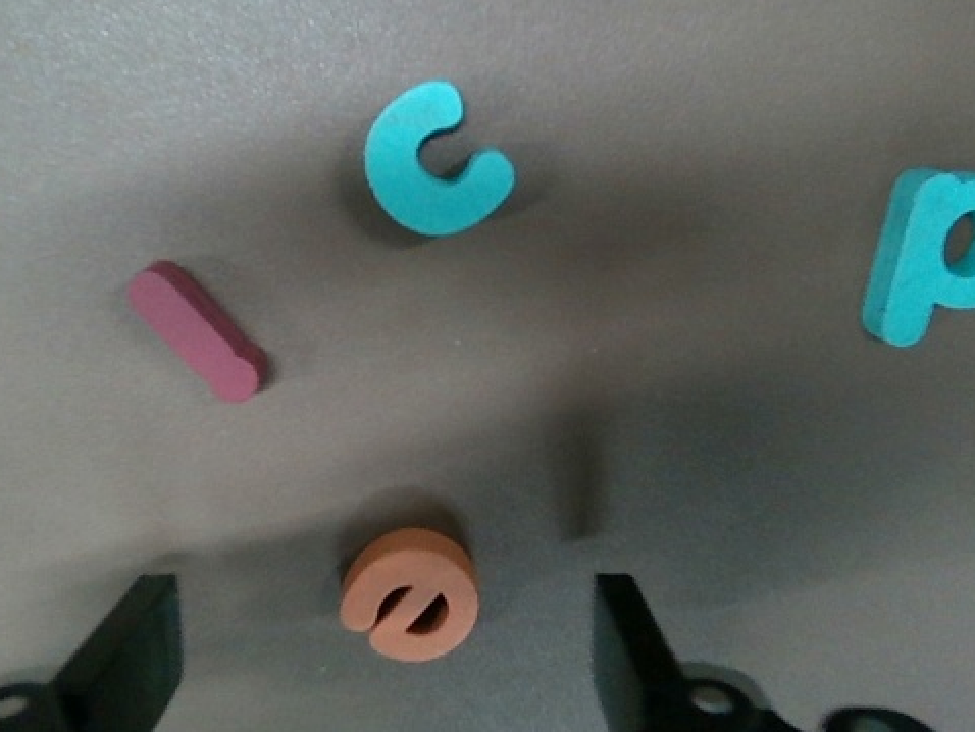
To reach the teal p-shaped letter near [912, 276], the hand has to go right.
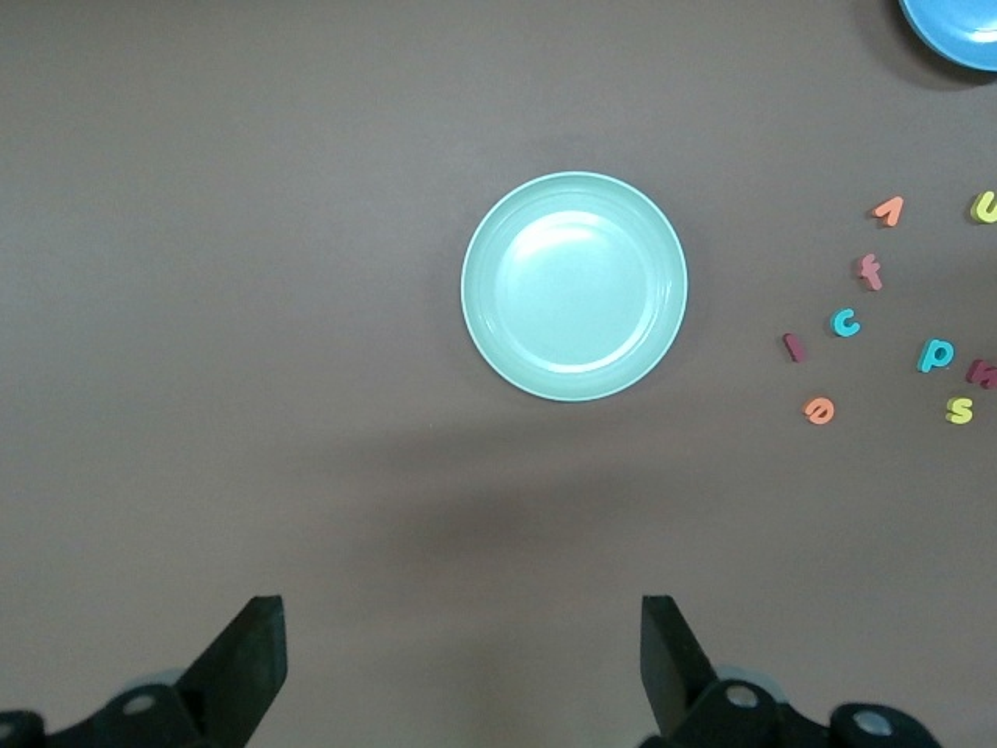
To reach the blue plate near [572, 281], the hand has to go right.
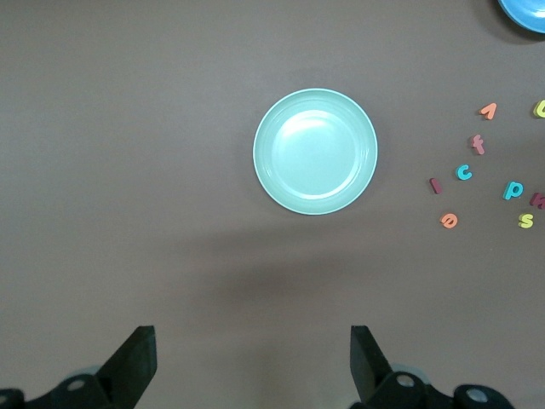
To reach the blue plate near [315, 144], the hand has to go right.
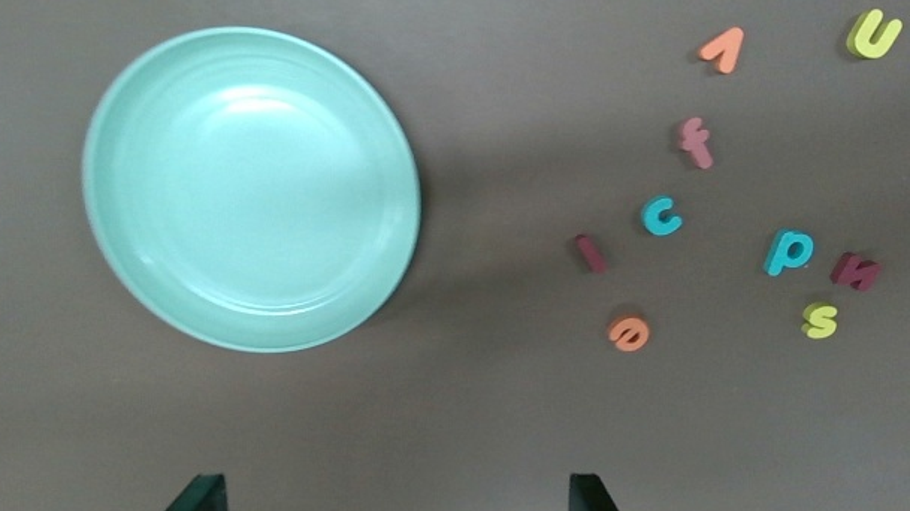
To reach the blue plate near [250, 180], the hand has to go left.
